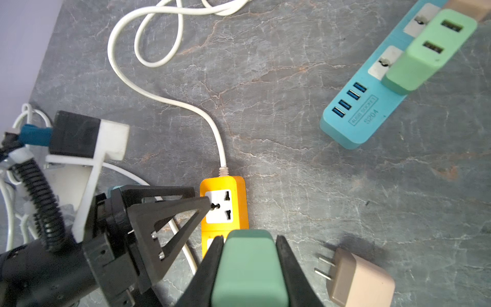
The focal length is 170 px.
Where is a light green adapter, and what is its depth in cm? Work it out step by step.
Position in the image: (425, 53)
Endpoints: (414, 39), (443, 65)
Size in pixels = √((443 − 414)² + (65 − 39)²) = 39 px
True size ≈ 2.6 cm
Distance = focal length × true size / size in pixels = 170 × 2.6 / 39 = 11.3 cm
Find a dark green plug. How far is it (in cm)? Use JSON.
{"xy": [249, 265], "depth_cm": 6.8}
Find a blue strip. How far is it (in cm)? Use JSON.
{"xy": [364, 117], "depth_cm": 17.0}
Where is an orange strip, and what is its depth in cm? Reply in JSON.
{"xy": [239, 202], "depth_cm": 19.8}
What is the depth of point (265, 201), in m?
0.215
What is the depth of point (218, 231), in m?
0.195
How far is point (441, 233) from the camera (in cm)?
16.2
